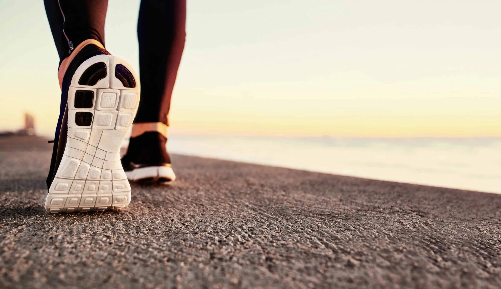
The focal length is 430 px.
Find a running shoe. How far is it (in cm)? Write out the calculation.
Location: (91, 134)
Edge pixels: (81, 211), (105, 50)
Span in the image = √((105 - 81)² + (211 - 50)²) = 163 px
True span ≈ 21.0 cm
Distance from the camera = focal length · true span / span in the image = 430 · 21.0 / 163 = 55.4 cm
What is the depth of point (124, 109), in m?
0.570
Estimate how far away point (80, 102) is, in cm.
54.0
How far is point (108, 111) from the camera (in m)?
0.560
